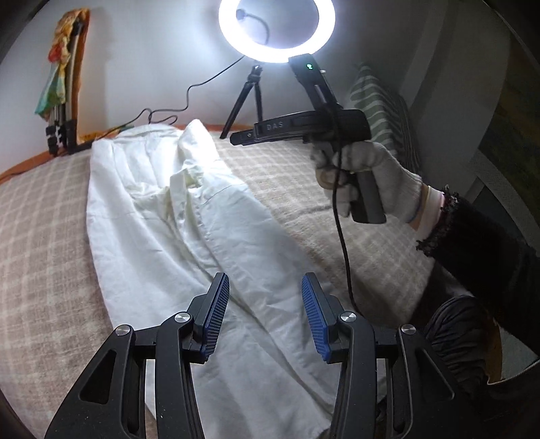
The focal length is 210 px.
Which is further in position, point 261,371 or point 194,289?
point 194,289

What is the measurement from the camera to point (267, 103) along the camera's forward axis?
509 mm

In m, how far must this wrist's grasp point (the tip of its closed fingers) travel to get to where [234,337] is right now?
0.073

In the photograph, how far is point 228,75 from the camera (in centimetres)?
38.5

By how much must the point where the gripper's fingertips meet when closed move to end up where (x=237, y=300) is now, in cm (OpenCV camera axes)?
(-2.7, 3.5, 5.0)

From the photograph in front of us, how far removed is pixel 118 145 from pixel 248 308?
360 mm

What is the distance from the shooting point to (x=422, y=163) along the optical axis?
35.30 inches

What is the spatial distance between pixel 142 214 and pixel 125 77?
31.3 cm

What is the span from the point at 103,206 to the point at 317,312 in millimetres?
272

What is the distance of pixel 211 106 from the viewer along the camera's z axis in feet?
1.413

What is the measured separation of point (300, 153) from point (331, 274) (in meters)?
0.329

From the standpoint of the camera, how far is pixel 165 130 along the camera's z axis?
1.131 ft

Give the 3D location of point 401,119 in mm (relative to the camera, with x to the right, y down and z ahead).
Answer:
(583, -451, 665)

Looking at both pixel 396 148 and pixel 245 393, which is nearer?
pixel 245 393

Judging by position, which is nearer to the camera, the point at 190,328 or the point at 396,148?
the point at 190,328

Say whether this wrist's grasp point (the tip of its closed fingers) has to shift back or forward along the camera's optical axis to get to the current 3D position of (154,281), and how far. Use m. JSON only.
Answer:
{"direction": "forward", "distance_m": 0.043}

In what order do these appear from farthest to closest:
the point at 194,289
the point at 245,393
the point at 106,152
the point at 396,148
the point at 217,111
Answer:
the point at 396,148
the point at 217,111
the point at 106,152
the point at 194,289
the point at 245,393

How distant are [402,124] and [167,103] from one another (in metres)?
0.864

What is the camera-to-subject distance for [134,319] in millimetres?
138

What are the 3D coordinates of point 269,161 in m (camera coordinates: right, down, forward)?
(0.006, -0.124, 0.401)

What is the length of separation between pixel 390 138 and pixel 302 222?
1.808 feet

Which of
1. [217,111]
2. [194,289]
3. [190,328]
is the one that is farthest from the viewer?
[217,111]

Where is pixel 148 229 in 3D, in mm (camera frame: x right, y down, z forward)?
(-136, 7, 211)

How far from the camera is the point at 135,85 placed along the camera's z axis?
0.290 m

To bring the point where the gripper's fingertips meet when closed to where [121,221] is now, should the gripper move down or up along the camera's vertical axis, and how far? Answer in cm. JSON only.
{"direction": "up", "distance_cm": 3.8}

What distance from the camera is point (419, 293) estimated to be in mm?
284

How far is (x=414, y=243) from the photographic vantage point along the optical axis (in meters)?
0.400
